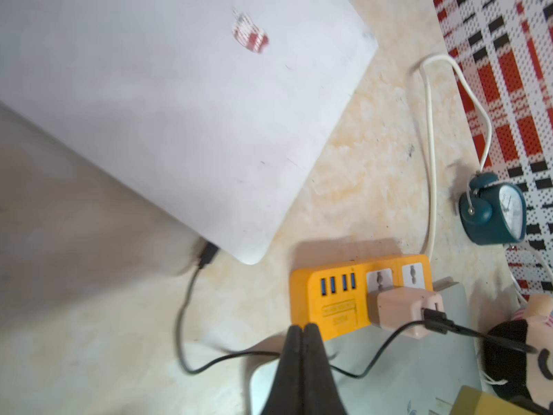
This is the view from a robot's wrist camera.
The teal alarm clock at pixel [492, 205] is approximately 4.2 in in width.
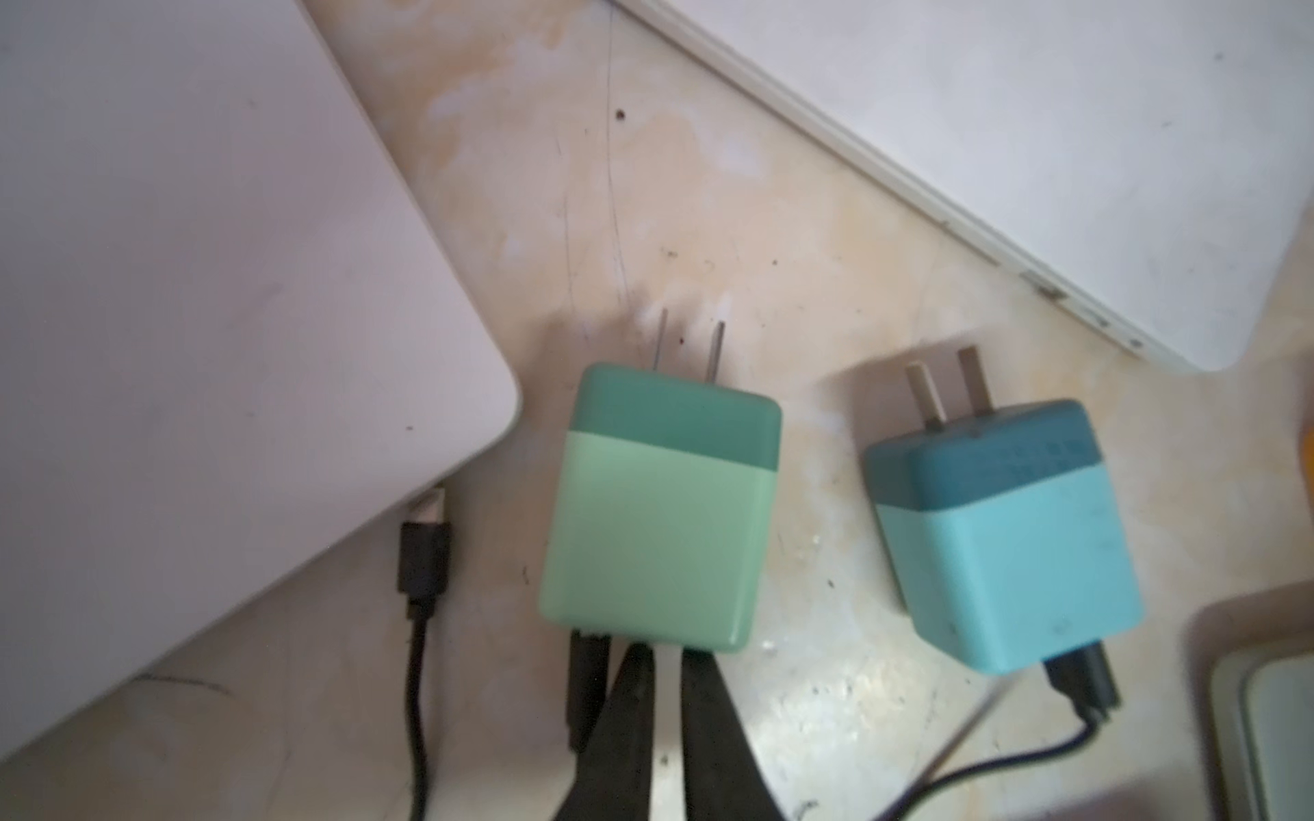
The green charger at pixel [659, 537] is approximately 1.6 in in width.
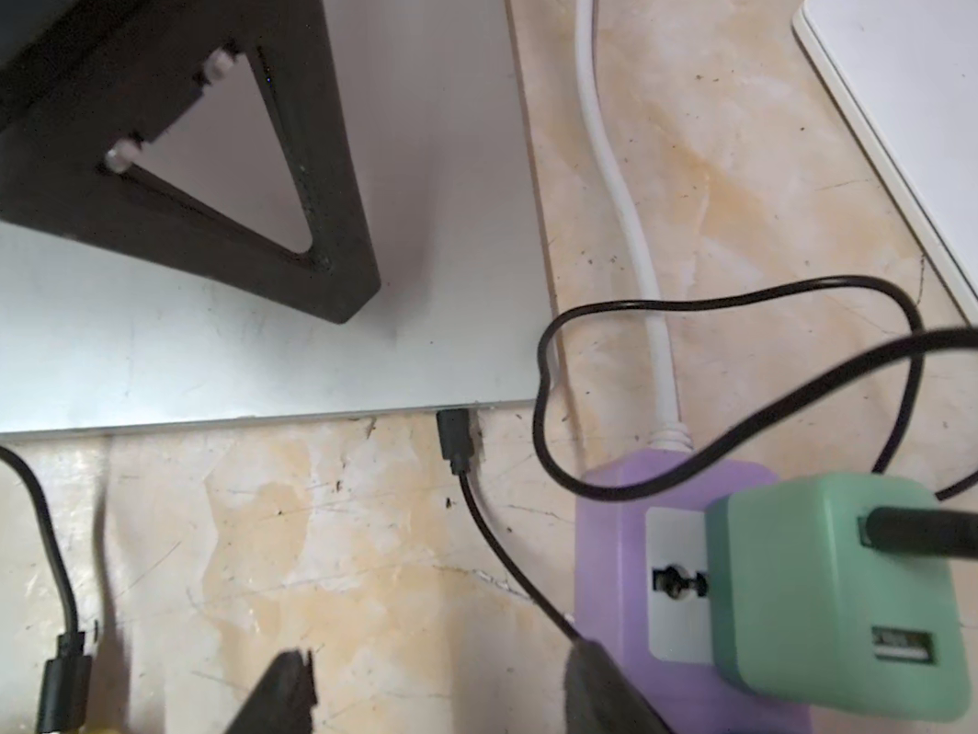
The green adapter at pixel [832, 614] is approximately 1.9 in in width.
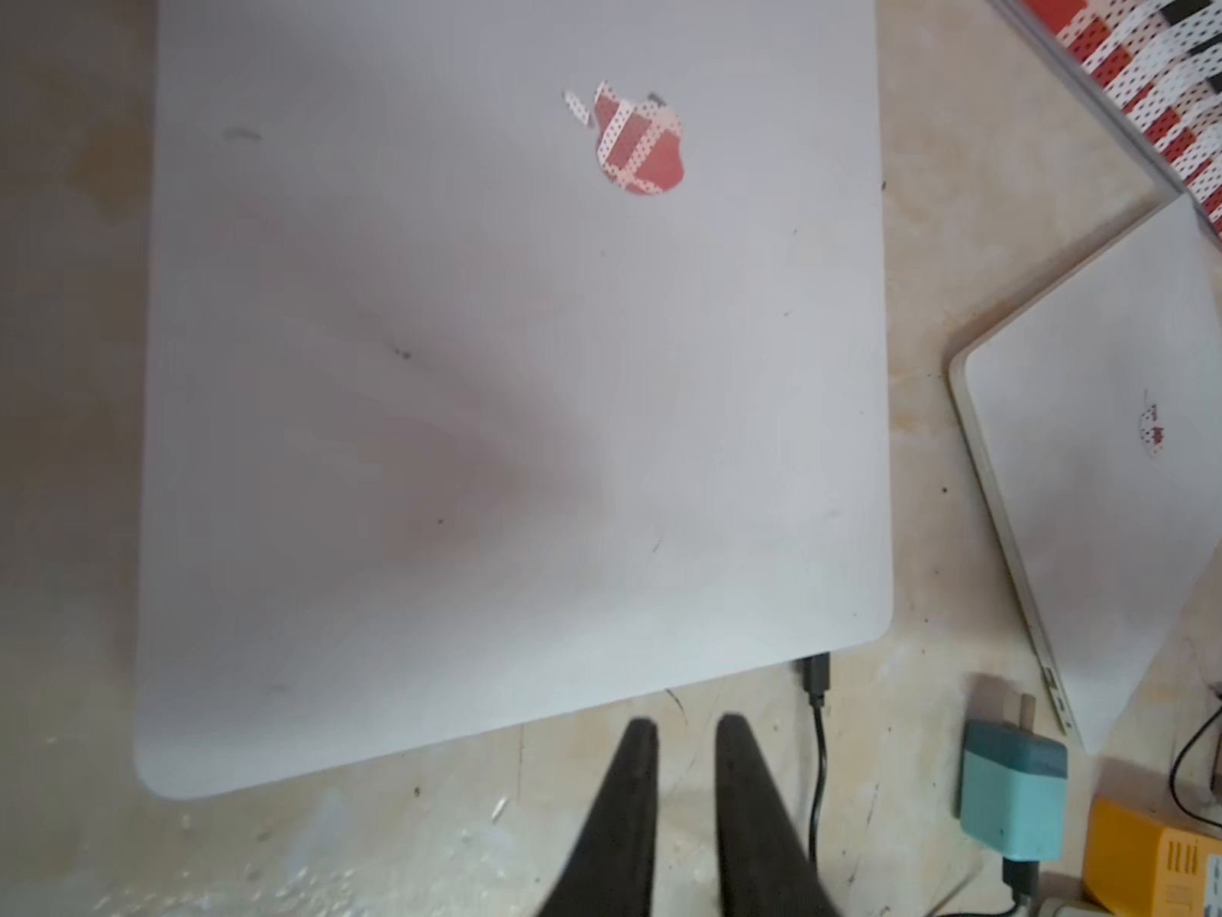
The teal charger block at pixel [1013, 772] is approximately 1.7 in in width.
